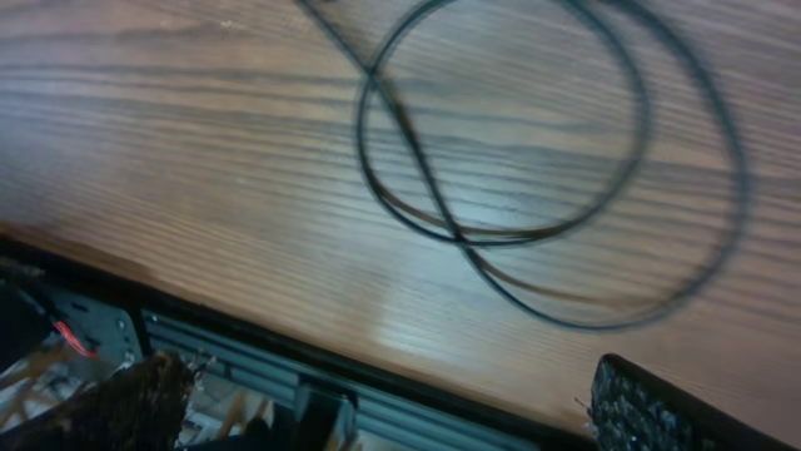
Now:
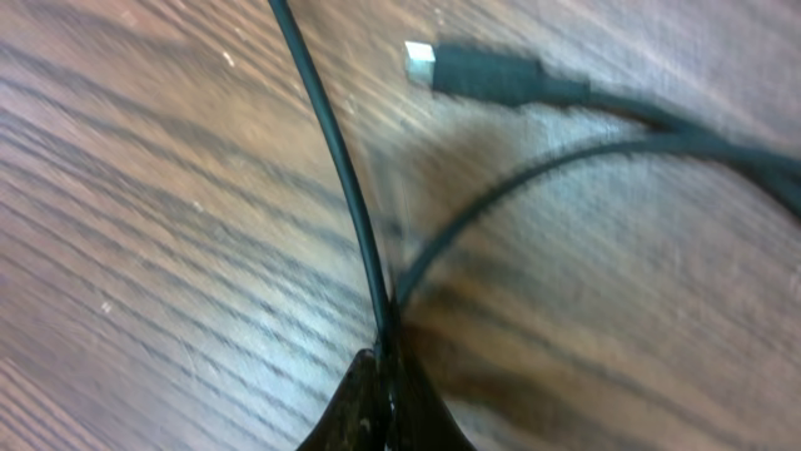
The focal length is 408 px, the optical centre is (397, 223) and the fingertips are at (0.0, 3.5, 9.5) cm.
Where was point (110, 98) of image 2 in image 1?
[182, 73]
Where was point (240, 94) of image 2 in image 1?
[242, 42]
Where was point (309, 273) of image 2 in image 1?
[321, 124]
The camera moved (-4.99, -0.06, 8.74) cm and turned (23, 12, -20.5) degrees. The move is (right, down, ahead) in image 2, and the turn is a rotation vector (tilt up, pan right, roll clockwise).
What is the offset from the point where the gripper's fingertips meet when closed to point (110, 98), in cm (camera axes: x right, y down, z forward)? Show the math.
Same point in image 1: (182, 73)
Lens distortion: small
Corrected for the turn = (182, 73) rotated by (-23, -12, 20.5) degrees = (131, 152)
Parallax in y = 152 - 98 = 54 px
Pixels from centre = 152 - 223 = -71 px
Depth = (focal length * move down - pixels from centre * move ahead) / parallax = (408 * (-0.06) - (-71) * 8.74) / 54 = (-24.48 - (-620.54)) / 54 = 596.06 / 54 = 11.0 cm
Right of the camera = (x - centre x) * depth / focal length = (110 - 397) * 11.0 / 408 = -7.7 cm
Down from the camera = (y - centre y) * depth / focal length = (98 - 223) * 11.0 / 408 = -3.4 cm
Offset = (right, down, depth) - fingertips = (-7.7, -3.4, 11.0) - (0.0, 3.5, 9.5) = (-7.7, -6.9, 1.5) cm
Would closing now pinch that exact spot? no
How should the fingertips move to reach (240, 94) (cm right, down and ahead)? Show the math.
Same point in image 1: (242, 42)
Lens distortion: small
Corrected for the turn = (242, 42) rotated by (-23, -12, 20.5) degrees = (206, 151)
Parallax in y = 151 - 94 = 57 px
Pixels from centre = 151 - 223 = -72 px
Depth = (focal length * move down - pixels from centre * move ahead) / parallax = (408 * (-0.06) - (-72) * 8.74) / 57 = (-24.48 - (-629.28)) / 57 = 604.8 / 57 = 10.6 cm
Right of the camera = (x - centre x) * depth / focal length = (240 - 397) * 10.6 / 408 = -4.1 cm
Down from the camera = (y - centre y) * depth / focal length = (94 - 223) * 10.6 / 408 = -3.4 cm
Offset = (right, down, depth) - fingertips = (-4.1, -3.4, 10.6) - (0.0, 3.5, 9.5) = (-4.1, -6.9, 1.1) cm
Would closing now pinch that exact spot? no
